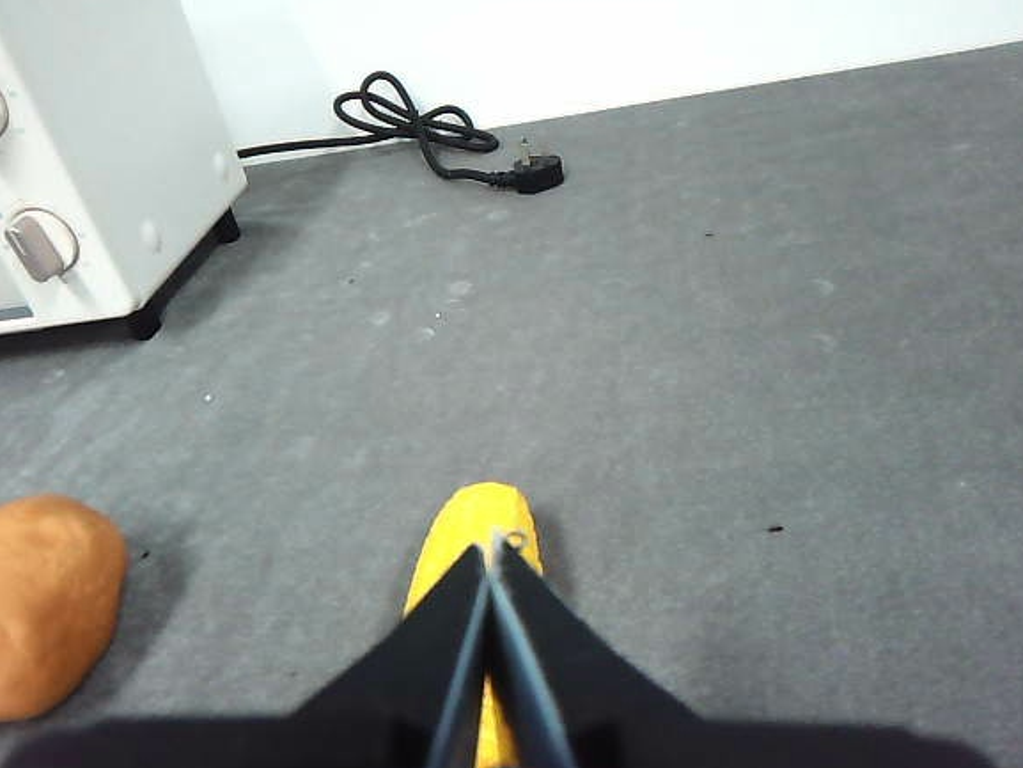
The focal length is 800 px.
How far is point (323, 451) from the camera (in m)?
0.37
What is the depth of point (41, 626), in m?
0.25
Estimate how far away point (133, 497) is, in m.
0.37
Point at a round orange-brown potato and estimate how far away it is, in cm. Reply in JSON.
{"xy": [20, 593], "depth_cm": 25.3}
